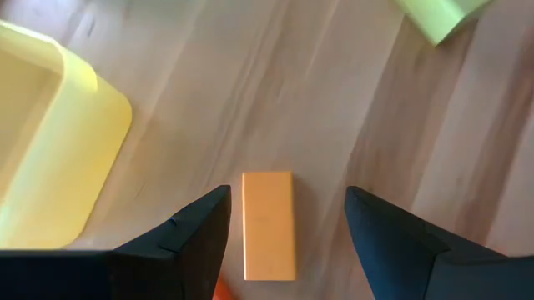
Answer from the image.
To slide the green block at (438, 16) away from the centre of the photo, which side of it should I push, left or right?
Left
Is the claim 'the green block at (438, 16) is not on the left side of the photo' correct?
Yes
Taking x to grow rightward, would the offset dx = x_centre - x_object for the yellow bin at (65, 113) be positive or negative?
Positive
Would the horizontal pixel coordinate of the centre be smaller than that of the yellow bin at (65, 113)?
No
